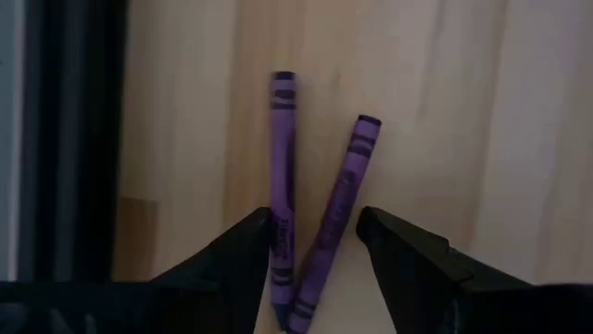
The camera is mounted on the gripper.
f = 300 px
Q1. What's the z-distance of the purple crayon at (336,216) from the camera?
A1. 4 inches

